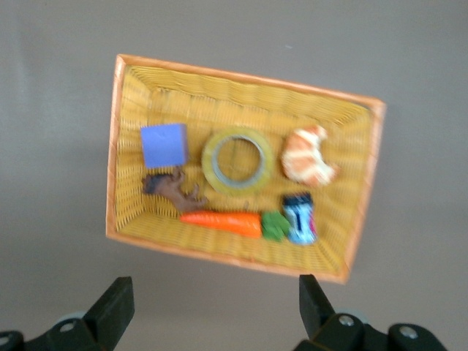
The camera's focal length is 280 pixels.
Advance the TCP 660 mm along its approach direction: would it remain short of the yellow basket at x=156, y=91?
no
What depth would a depth sensor at the camera report for the tape at x=223, y=184?
about 452 mm
Calculate the tool-frame translation, excluding approach, that aligns the gripper with the yellow basket at x=156, y=91.
112 mm to the left and 161 mm up
